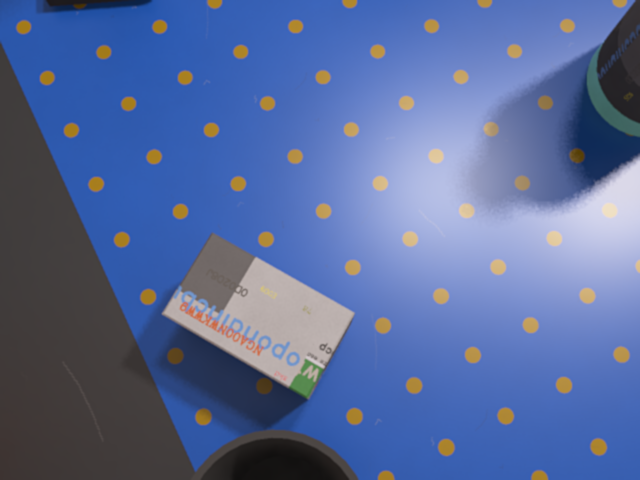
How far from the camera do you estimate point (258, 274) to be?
331 millimetres

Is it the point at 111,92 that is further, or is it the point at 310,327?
the point at 111,92

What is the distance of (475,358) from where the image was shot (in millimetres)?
378

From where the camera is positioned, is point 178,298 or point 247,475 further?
point 247,475

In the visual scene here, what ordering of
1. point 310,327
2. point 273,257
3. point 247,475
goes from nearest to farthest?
point 310,327, point 247,475, point 273,257

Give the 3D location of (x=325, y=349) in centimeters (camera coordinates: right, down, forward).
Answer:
(0.2, 4.5, 32.5)

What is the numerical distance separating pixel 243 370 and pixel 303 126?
127 mm

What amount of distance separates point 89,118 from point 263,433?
19.8cm

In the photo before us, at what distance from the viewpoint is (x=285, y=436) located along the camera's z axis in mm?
297

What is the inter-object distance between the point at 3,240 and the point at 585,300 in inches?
11.42

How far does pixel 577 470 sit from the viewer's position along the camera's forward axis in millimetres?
368

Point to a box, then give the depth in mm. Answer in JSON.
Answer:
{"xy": [259, 315], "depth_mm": 328}

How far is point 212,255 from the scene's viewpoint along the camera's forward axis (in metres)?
0.333

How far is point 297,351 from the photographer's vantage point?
0.325 m

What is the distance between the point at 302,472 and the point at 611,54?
0.246 metres

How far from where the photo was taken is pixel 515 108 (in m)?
0.405

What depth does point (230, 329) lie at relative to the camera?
0.327m

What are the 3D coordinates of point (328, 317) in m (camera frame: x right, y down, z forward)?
(0.004, 0.032, 0.328)
